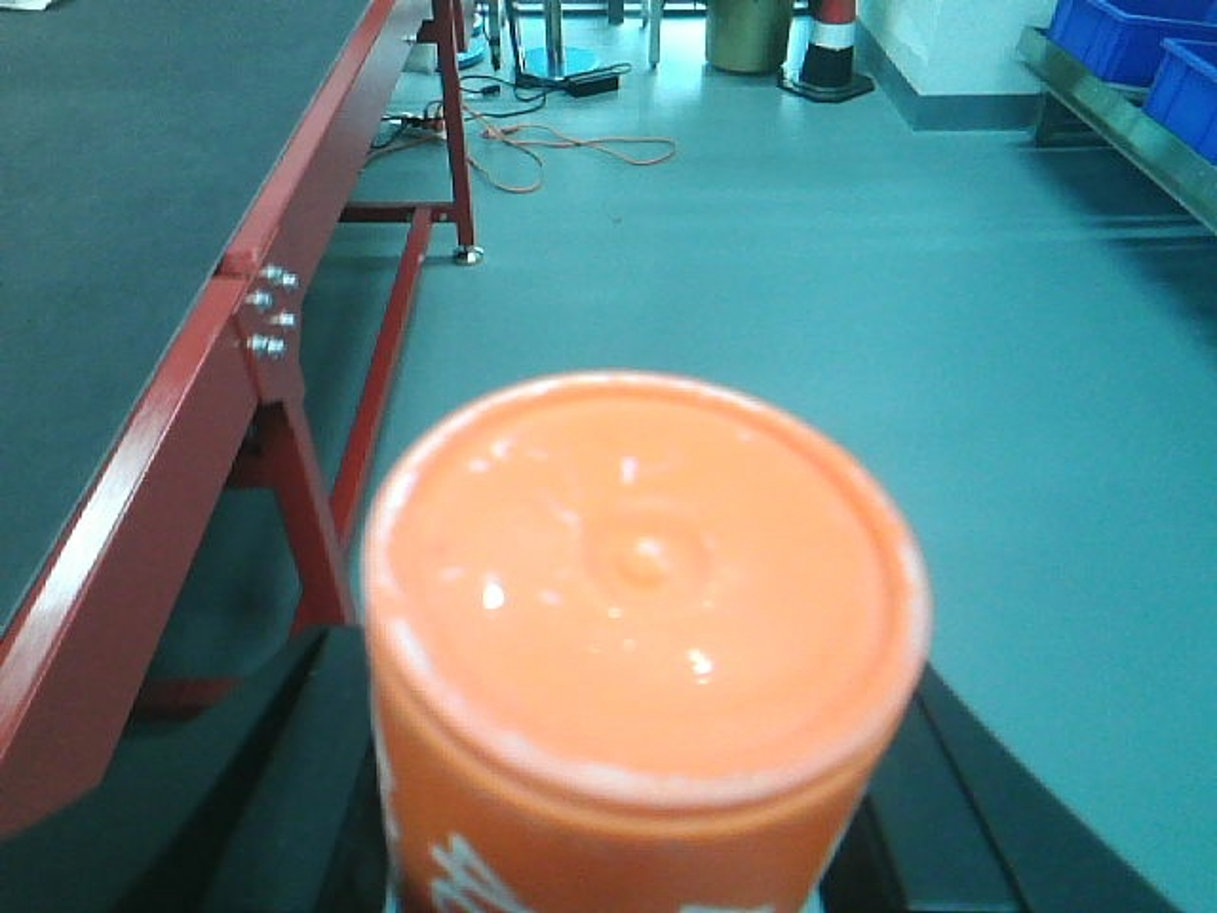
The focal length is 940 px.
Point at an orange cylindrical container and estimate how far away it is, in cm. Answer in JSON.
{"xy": [649, 600], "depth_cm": 8.1}
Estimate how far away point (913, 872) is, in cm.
7.5
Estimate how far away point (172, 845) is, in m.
0.07
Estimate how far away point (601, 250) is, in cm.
268.5
